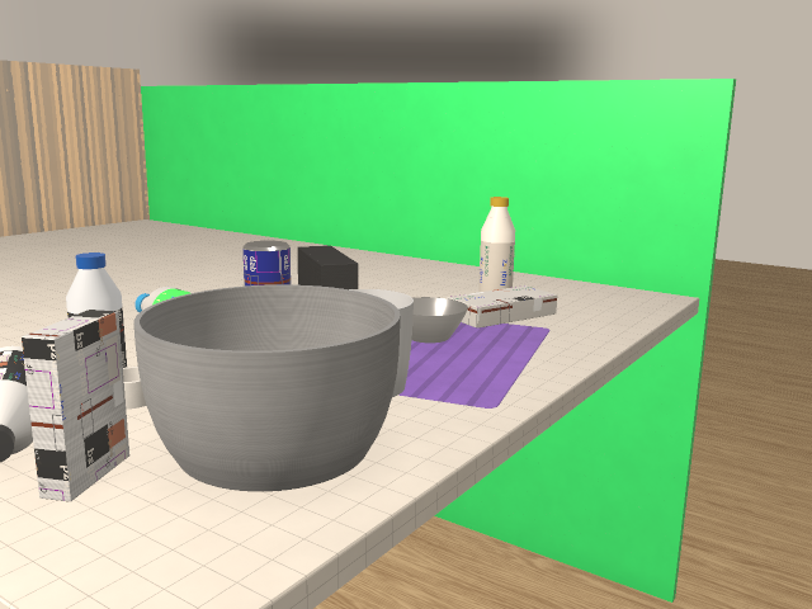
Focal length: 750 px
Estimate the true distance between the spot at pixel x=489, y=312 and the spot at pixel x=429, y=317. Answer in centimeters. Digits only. 14.6
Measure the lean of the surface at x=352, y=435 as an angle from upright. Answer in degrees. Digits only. 16
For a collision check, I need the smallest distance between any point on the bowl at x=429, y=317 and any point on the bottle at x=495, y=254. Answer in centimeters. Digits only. 16.6
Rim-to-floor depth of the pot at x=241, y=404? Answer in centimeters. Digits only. 12.4
